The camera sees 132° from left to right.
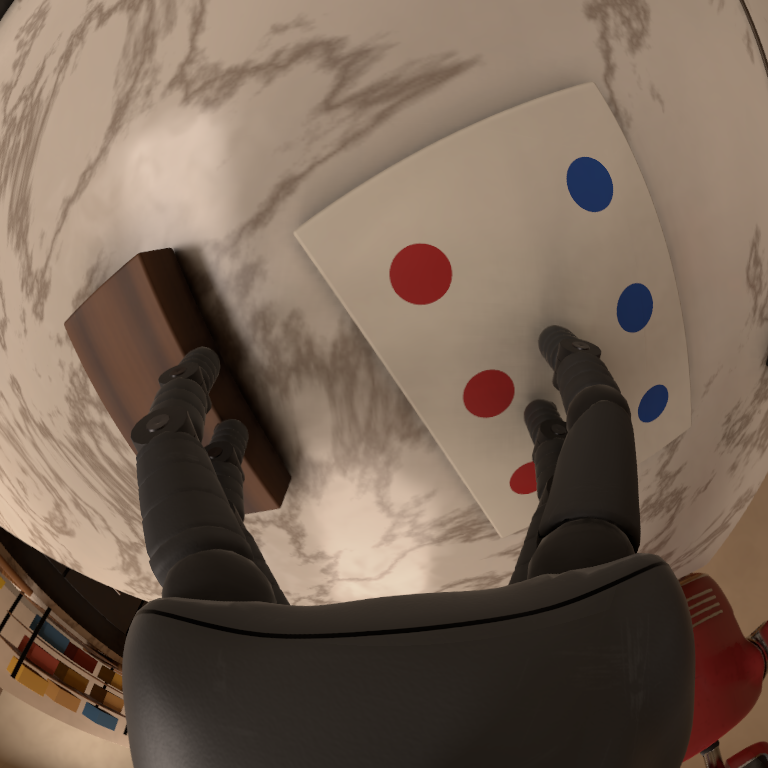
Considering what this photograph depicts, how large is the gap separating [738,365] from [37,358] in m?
0.553

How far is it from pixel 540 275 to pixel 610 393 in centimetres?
7.4

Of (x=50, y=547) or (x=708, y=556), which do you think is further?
(x=50, y=547)

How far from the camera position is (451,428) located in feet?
0.532

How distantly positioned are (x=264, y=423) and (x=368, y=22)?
217 mm

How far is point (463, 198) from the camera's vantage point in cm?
11.7

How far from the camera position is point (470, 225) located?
0.121 metres

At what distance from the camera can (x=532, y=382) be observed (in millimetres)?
150

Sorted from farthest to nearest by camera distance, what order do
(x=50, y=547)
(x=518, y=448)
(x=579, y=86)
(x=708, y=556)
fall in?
(x=50, y=547) → (x=708, y=556) → (x=518, y=448) → (x=579, y=86)

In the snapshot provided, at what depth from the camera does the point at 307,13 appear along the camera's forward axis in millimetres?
84

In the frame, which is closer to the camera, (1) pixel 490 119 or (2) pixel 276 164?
(1) pixel 490 119

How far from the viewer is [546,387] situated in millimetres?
151

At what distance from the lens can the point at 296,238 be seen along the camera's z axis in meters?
0.127

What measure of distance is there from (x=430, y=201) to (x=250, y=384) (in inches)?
4.96

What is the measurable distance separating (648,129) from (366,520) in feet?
0.961

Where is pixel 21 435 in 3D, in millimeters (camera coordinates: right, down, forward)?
(-396, 56, 205)

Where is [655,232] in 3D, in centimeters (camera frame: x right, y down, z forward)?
(13.3, -7.4, 11.3)

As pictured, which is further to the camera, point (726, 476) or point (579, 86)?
point (726, 476)

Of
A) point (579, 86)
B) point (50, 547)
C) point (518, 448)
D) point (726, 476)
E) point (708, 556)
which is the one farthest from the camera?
point (50, 547)

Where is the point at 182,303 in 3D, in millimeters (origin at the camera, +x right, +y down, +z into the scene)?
(-97, -39, 137)

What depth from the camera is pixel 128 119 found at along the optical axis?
0.334 ft

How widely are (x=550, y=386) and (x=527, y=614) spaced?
14.2 centimetres

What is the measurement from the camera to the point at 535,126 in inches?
3.93
